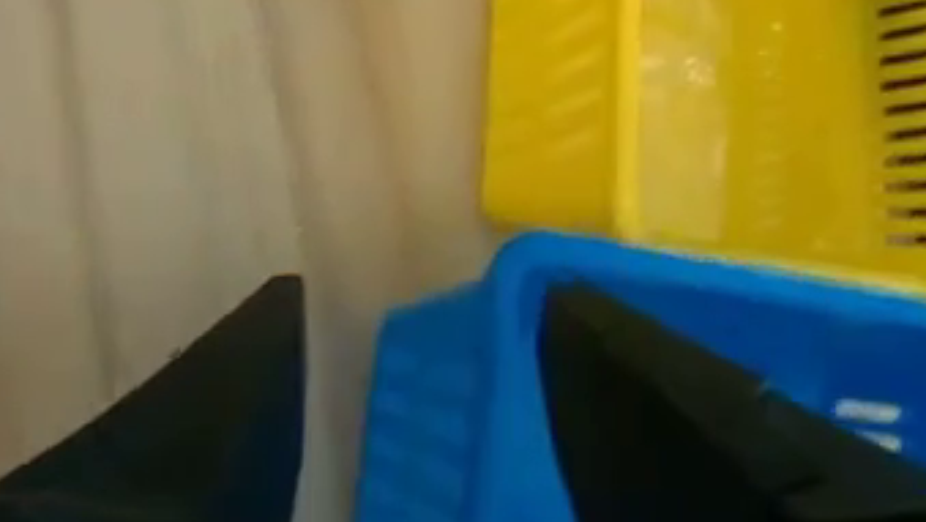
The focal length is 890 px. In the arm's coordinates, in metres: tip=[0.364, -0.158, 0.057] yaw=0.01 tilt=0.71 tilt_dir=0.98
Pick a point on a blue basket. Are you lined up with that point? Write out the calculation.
Blue basket: pixel (443, 452)
Spot straight below the gripper: (267, 319)
Gap right in the picture ≈ 0.014 m
Gap up in the picture ≈ -0.020 m
Picture right, in the arm's axes = (cos(yaw), sin(yaw)) = (cos(0.01), sin(0.01)) = (1.000, 0.010)
Picture up, in the arm's axes = (-sin(yaw), cos(yaw)) = (-0.010, 1.000)
Move = gap right * picture right + gap up * picture up = 0.014 * (1.000, 0.010) + (-0.020) * (-0.010, 1.000) = (0.014, -0.020) m
New position = tip + move = (0.364, -0.158) + (0.014, -0.020) = (0.378, -0.178) m
Distance to move = sqrt(0.014^2 + (-0.020)^2) = 0.024 m
Lined up (within 0.02 m)? 0.024 >= 0.02, so no
